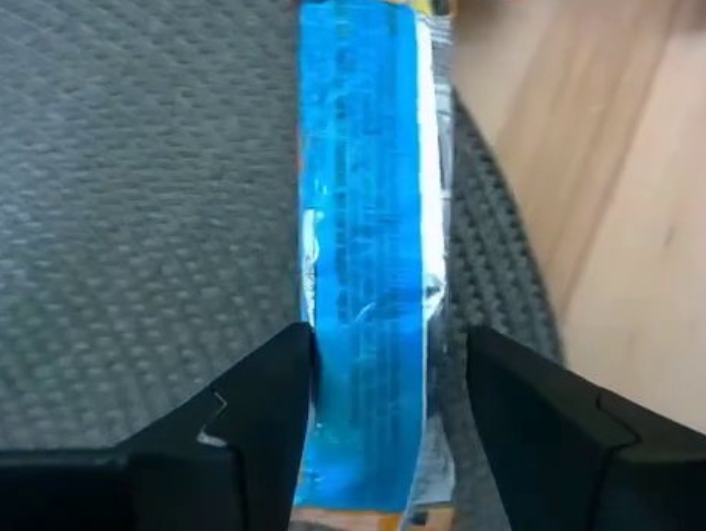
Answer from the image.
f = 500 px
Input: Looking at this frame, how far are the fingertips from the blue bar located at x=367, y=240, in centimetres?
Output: 2.5 centimetres.
